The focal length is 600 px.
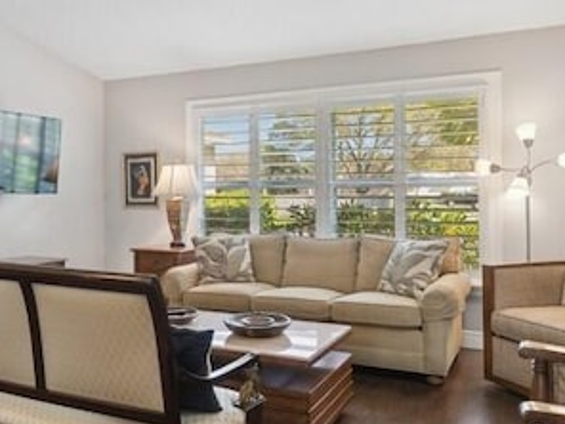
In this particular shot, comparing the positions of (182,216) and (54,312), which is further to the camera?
(182,216)

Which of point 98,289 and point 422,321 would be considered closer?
point 98,289

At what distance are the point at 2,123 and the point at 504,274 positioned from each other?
3.99m

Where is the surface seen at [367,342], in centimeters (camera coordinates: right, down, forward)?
(56, 89, 412)

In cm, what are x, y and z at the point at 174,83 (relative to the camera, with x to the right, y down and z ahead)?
(-111, -131, 596)

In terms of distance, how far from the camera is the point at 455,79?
16.1ft

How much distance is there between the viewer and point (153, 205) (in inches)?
240

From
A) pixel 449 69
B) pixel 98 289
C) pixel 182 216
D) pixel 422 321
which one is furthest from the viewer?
pixel 182 216

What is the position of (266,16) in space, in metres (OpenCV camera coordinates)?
(-0.14, -1.54, 4.68)

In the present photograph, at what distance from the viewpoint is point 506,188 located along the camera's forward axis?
4.78 meters

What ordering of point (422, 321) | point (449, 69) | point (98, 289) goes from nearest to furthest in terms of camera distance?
point (98, 289) < point (422, 321) < point (449, 69)

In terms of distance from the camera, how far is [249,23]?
4.82 metres

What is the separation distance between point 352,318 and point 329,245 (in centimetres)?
93

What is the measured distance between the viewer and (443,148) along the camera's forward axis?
499 centimetres

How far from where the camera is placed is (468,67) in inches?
192

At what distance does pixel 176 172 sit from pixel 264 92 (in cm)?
111

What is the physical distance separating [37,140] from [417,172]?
131 inches

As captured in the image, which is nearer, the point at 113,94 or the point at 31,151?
the point at 31,151

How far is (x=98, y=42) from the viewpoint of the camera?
17.6 ft

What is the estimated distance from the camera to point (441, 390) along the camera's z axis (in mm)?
3890

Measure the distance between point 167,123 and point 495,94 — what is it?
308 cm

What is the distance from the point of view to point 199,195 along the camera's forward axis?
19.3 ft

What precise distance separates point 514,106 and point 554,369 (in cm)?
304
